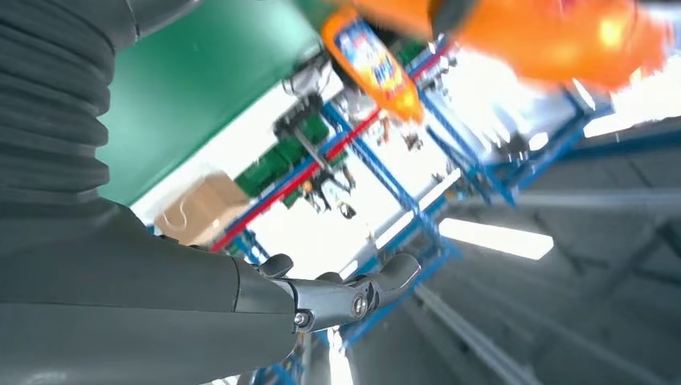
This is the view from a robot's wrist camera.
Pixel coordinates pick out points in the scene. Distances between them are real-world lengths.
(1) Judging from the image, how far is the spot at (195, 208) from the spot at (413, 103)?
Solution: 70.5 cm
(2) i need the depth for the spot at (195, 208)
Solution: 103.0 cm
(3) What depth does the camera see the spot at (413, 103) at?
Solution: 69.0 cm
